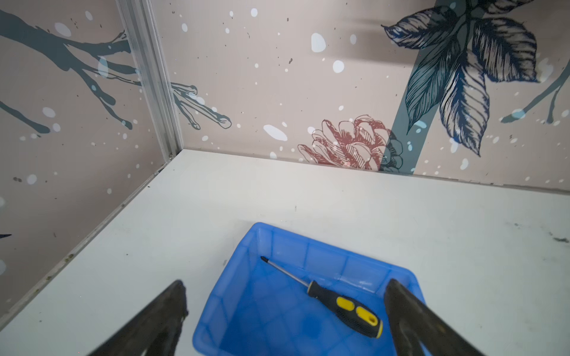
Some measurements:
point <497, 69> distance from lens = 40 cm
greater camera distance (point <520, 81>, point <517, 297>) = Point <520, 81>
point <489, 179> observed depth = 51 cm
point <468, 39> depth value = 38 cm
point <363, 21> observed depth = 38 cm
